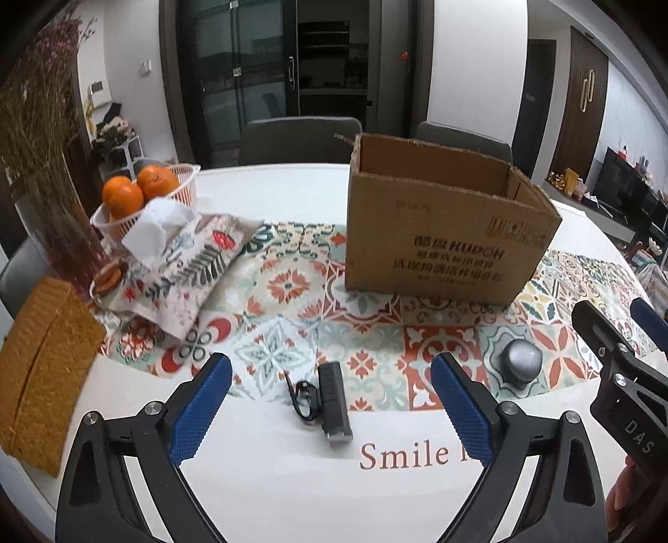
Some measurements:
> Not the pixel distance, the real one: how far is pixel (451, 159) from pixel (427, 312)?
About 20.8 centimetres.
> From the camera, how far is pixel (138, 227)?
About 21.5 centimetres.
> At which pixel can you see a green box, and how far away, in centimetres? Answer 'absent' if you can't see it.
absent
